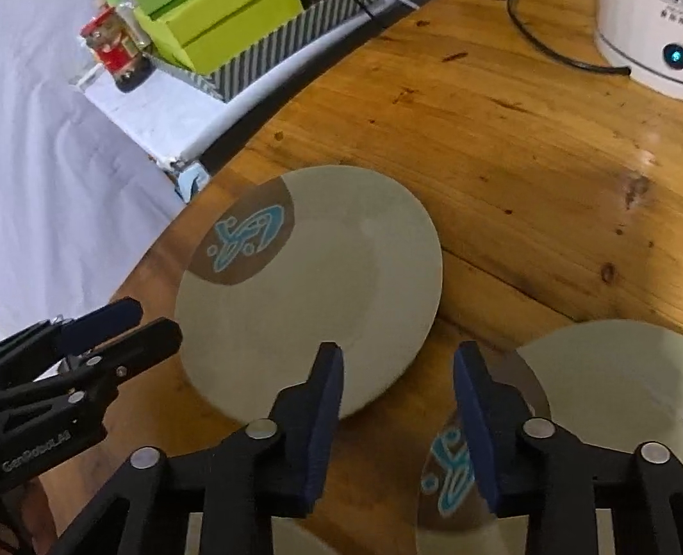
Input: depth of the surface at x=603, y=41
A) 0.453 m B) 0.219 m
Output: B
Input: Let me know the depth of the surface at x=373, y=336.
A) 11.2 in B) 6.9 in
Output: B
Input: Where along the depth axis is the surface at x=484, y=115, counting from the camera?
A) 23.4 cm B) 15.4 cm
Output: A
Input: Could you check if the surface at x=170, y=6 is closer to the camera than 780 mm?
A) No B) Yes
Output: B
